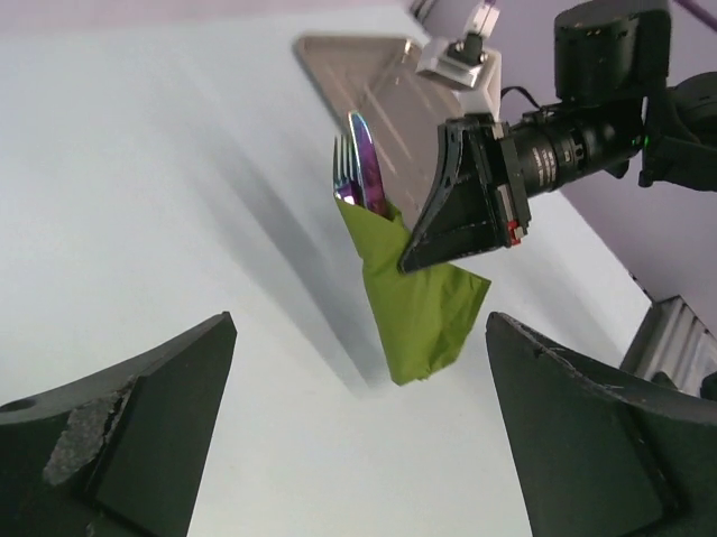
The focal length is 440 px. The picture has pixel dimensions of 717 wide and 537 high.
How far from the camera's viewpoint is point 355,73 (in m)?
0.642

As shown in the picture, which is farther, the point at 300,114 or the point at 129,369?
the point at 300,114

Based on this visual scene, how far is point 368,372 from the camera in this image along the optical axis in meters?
0.436

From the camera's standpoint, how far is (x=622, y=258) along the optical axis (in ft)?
2.662

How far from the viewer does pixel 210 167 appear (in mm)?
462

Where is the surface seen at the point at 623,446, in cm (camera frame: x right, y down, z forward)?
(4.4, 3.0, 7.1)

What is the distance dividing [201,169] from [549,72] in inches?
24.78

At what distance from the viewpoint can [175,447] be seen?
0.105 meters

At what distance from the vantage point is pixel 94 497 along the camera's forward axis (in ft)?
0.242

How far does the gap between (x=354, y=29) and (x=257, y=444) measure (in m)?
0.631

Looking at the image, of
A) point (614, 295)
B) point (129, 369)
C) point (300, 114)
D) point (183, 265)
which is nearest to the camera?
point (129, 369)

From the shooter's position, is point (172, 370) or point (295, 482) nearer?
point (172, 370)

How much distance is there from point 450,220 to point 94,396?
29.9cm

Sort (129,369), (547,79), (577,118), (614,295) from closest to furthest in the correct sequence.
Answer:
(129,369)
(577,118)
(614,295)
(547,79)

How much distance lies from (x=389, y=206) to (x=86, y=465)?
321 mm

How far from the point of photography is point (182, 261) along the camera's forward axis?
403 millimetres

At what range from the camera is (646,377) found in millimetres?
633

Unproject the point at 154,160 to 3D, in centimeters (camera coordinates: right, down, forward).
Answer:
(-20.3, -10.7, 43.7)

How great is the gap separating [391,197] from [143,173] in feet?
0.931

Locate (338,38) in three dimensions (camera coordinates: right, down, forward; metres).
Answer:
(-0.030, -0.339, 0.646)

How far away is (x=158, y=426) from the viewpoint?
3.79 inches

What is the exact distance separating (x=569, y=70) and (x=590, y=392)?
29.4 centimetres

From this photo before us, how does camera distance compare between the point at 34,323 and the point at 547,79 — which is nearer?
the point at 34,323
